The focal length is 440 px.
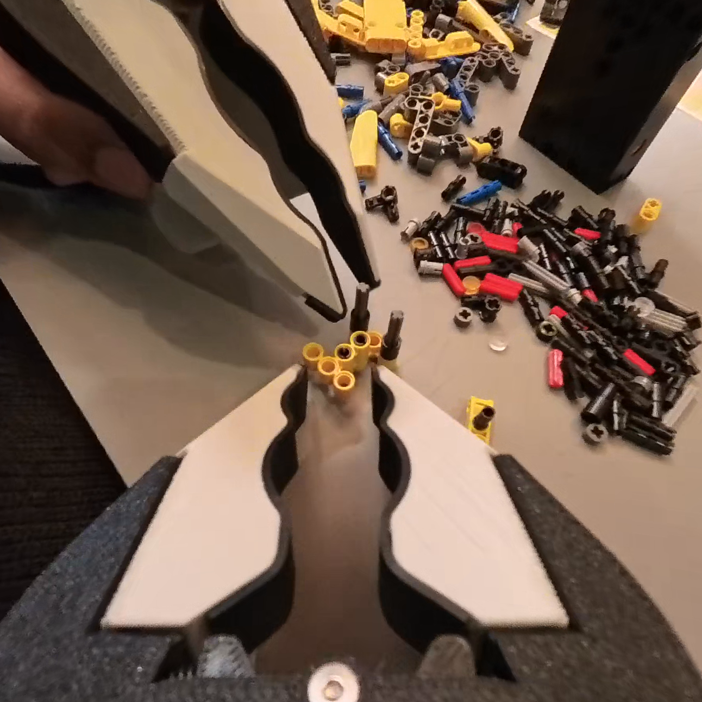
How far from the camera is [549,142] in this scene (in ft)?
0.800

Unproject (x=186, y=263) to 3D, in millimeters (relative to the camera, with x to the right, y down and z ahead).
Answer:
(-73, -36, 199)

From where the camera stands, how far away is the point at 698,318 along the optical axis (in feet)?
0.610

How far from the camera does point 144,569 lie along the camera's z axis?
6.5 centimetres

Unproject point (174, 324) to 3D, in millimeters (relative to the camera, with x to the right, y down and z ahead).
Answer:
(-73, -9, 182)

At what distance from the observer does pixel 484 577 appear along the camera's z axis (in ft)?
0.215

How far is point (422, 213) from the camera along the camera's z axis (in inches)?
8.75

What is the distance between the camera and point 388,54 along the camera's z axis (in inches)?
11.54

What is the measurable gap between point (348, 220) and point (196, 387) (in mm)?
82

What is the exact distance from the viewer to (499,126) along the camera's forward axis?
261 millimetres

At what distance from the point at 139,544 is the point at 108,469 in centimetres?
10.3

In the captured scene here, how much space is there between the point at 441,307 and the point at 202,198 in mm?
105

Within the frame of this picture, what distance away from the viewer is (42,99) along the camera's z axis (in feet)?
0.469

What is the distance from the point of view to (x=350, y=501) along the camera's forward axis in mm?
145

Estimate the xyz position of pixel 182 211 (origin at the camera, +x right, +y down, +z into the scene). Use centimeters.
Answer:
(-5.7, -4.5, 15.5)
